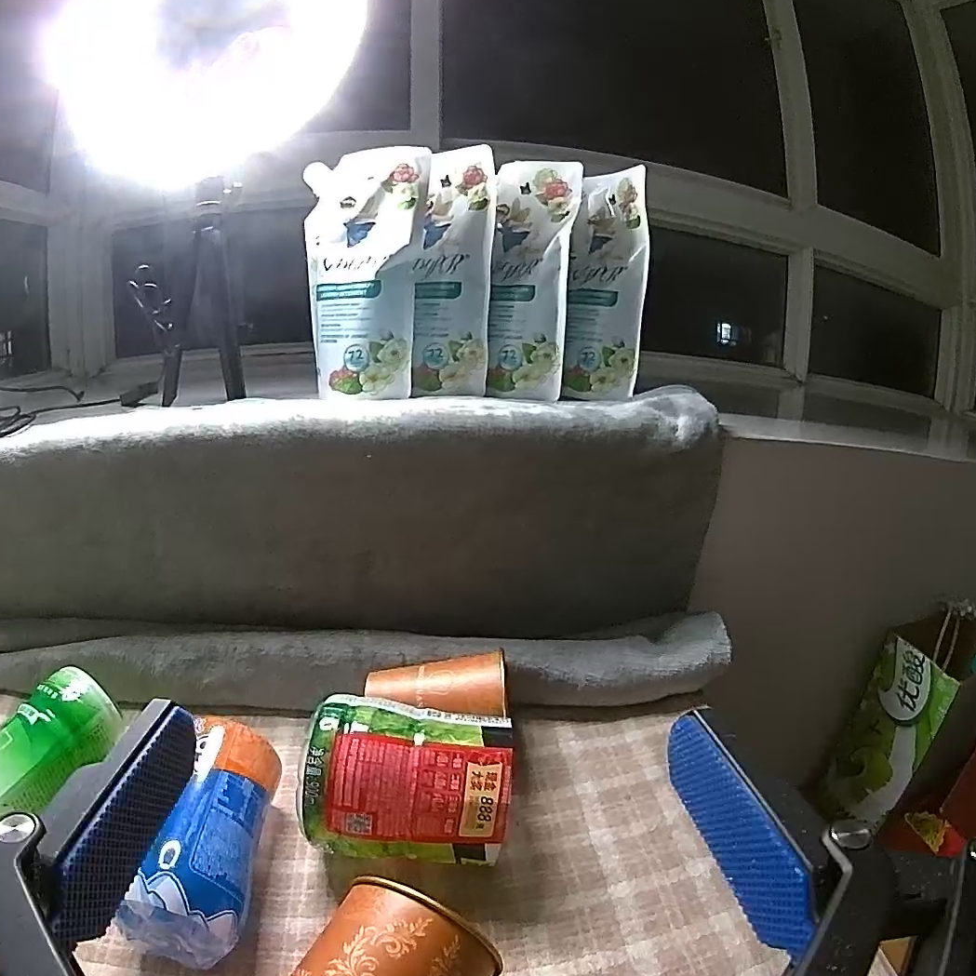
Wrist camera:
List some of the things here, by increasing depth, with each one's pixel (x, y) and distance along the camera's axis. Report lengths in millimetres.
1. blue plastic-wrapped bottle: [186, 902]; 183 mm
2. green can: [380, 778]; 239 mm
3. orange paper cup: [474, 685]; 317 mm
4. black tripod: [205, 264]; 402 mm
5. white detergent pouch: [361, 231]; 427 mm
6. white detergent pouch: [538, 203]; 429 mm
7. white detergent pouch: [450, 265]; 438 mm
8. white detergent pouch: [608, 275]; 449 mm

